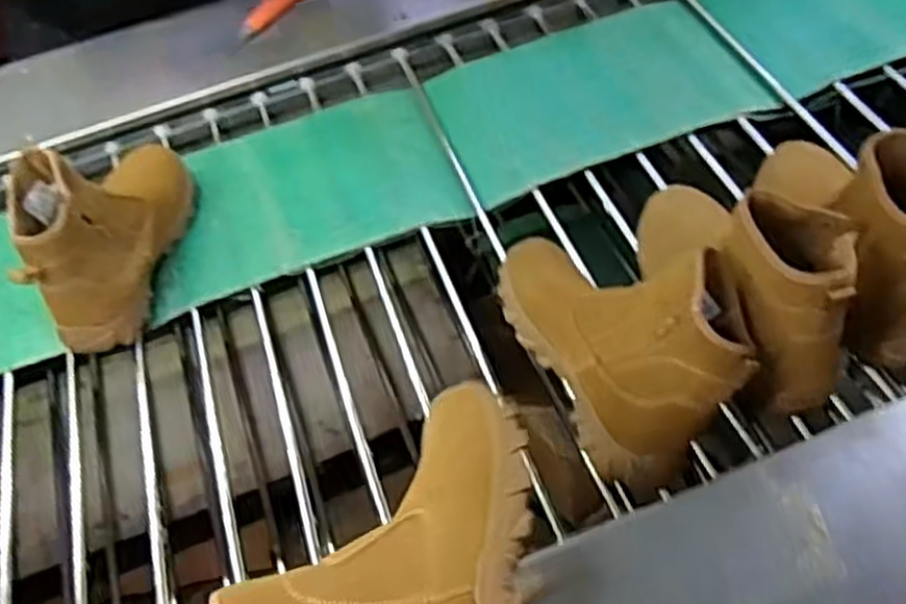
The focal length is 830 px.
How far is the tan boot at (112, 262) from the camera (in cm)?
92.8
